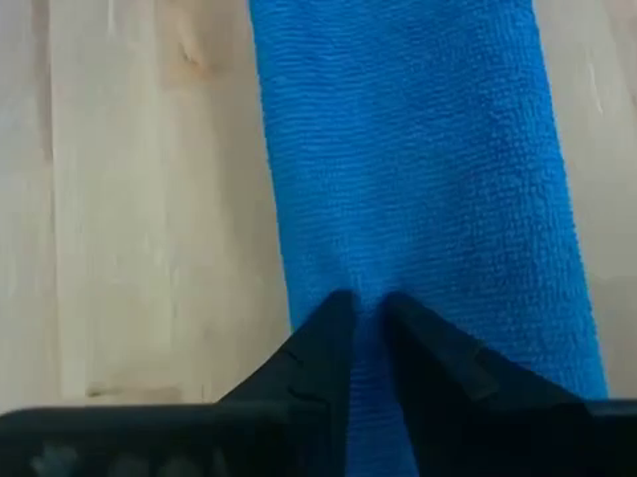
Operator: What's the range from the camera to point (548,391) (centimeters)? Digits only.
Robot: 6.0
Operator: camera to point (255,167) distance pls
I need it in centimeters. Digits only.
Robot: 12.6
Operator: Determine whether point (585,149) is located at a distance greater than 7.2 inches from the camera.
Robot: No
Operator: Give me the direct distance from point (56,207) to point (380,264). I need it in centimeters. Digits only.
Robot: 10.9
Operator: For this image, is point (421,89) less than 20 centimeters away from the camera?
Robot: Yes
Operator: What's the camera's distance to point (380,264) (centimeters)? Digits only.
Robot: 10.9
